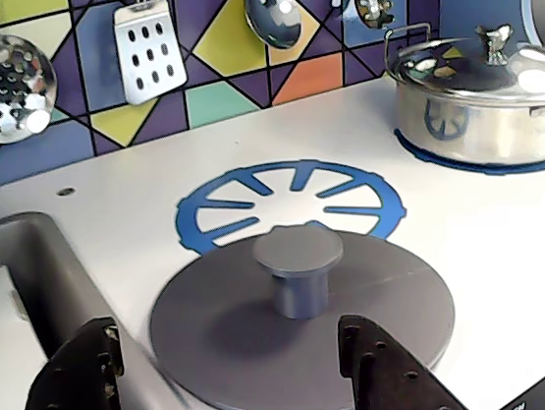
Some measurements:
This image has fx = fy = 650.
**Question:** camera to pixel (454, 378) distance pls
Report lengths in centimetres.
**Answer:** Pixel (454, 378) sits about 18 cm away.

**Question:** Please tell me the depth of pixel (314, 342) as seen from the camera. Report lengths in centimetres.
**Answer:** 19 cm, roughly.

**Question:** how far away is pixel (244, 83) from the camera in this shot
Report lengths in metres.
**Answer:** Close to 0.39 m.

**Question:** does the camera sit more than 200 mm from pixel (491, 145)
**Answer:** Yes.

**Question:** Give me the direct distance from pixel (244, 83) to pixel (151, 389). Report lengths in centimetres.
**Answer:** Straight line: 25 cm.

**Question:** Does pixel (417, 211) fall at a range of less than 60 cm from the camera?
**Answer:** Yes.

